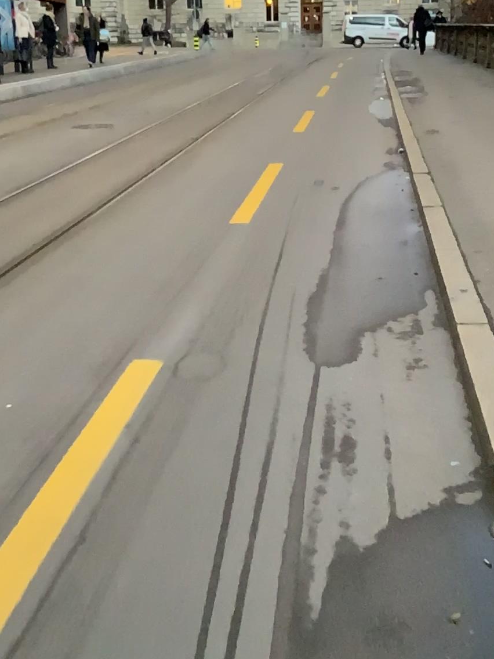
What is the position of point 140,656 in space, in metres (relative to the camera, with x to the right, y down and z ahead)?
(-0.26, 0.79, 2.31)

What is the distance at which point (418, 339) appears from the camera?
4.37m

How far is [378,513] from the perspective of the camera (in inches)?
114

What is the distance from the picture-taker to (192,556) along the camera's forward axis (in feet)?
8.91

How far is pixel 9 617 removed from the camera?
2.49 meters

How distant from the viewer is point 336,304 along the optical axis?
16.2ft

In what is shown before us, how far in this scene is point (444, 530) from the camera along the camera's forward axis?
277 centimetres

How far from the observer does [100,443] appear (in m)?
3.45

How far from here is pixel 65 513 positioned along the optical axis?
2982 mm

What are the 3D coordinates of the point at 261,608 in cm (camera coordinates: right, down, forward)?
(4, 73, 247)

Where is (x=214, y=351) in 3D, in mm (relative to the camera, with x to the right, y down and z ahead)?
(-153, 103, 4341)

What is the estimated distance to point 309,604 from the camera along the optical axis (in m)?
2.47
